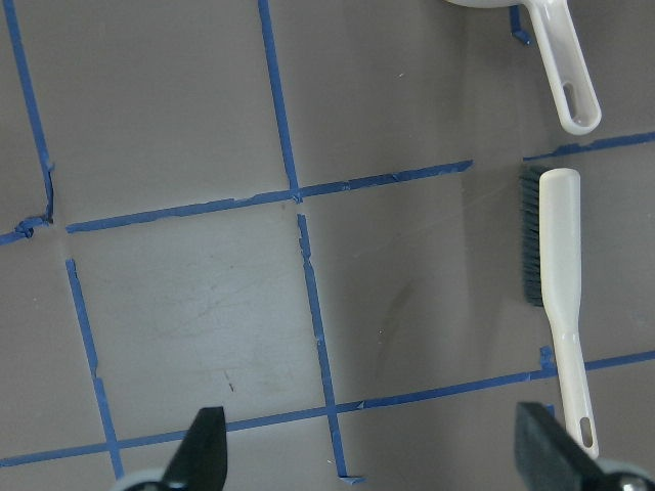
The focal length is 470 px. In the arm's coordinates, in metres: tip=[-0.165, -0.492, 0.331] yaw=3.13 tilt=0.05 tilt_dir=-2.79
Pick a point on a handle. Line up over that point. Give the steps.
Handle: pixel (576, 102)
Going straight down, the gripper lands at: (330, 271)
Error right in the picture ≈ 0.215 m
Error up in the picture ≈ 0.155 m
Picture right, in the arm's axes = (cos(yaw), sin(yaw)) = (cos(3.13), sin(3.13)) = (-1.000, 0.012)
Picture up, in the arm's axes = (-sin(yaw), cos(yaw)) = (-0.012, -1.000)
Move = error right · picture right + error up · picture up = 0.215 · (-1.000, 0.012) + 0.155 · (-0.012, -1.000) = (-0.217, -0.152) m
Goal = tip + move = (-0.165, -0.492) + (-0.217, -0.152) = (-0.382, -0.644) m
Length of the move = √((-0.217)² + (-0.152)²) = 0.265 m
Lined up before the move (within 0.02 m)? 0.265 ≥ 0.02, so no
